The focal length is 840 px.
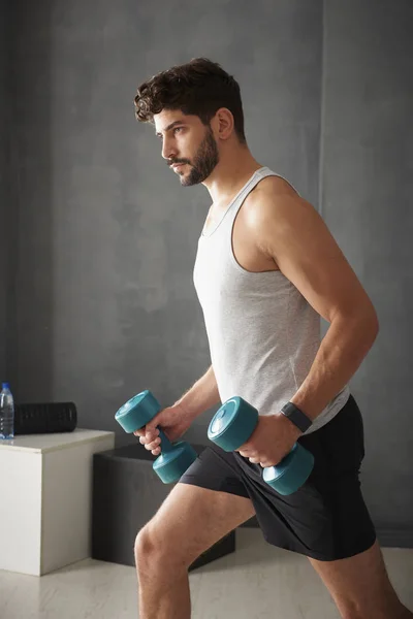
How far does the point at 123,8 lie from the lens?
3.92 metres

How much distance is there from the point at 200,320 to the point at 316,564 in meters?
2.19

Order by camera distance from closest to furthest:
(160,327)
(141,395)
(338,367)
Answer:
1. (338,367)
2. (141,395)
3. (160,327)

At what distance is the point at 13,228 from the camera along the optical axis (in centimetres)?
414

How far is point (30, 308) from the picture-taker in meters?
4.12

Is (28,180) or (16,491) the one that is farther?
(28,180)

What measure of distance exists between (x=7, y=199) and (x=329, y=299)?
2.89 meters

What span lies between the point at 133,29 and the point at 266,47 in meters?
0.66

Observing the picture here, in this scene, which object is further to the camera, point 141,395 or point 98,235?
point 98,235

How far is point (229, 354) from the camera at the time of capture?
175 cm

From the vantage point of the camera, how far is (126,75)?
12.9 ft

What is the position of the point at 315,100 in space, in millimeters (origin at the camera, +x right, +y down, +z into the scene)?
(471, -904, 3619)

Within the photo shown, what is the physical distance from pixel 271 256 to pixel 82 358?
2526 mm

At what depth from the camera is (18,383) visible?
4121 mm

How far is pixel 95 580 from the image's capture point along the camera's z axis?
3.07 meters

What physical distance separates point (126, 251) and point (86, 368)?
0.60m

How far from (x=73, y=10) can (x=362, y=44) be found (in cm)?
145

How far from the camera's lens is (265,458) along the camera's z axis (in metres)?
1.50

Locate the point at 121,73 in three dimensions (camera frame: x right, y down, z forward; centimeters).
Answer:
(-40, -111, 393)

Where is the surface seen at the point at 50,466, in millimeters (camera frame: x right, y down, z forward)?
(-590, 594, 3154)

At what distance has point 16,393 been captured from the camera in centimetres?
412

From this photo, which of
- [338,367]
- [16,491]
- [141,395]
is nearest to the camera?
[338,367]

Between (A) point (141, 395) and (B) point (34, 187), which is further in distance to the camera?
(B) point (34, 187)
